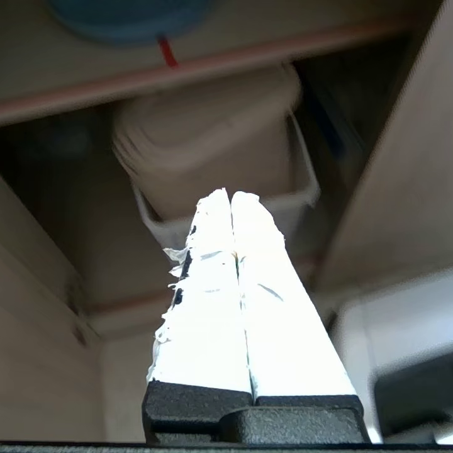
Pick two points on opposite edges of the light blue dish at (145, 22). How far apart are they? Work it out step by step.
Physical size ≈ 14.2 cm
Edge pixels: (62, 22), (197, 22)
Size in pixels = 197 − 62 = 135 px
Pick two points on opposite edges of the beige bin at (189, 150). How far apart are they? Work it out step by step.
Physical size ≈ 21.6 cm
Edge pixels: (123, 166), (286, 127)
Size in pixels = √((286 − 123)² + (166 − 127)²) = 168 px
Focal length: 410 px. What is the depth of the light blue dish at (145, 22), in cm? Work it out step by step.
Depth = focal length × physical size / size in pixels = 410 × 14.2 / 135 = 43.1 cm
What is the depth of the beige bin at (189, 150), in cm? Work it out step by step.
Depth = focal length × physical size / size in pixels = 410 × 21.6 / 168 = 52.7 cm
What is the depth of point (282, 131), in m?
0.531
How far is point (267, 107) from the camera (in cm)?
49.3
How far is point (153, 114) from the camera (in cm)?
50.8
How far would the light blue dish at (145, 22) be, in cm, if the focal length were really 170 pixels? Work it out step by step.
Depth = focal length × physical size / size in pixels = 170 × 14.2 / 135 = 17.9 cm
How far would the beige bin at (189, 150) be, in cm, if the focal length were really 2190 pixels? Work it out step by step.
Depth = focal length × physical size / size in pixels = 2190 × 21.6 / 168 = 281.6 cm
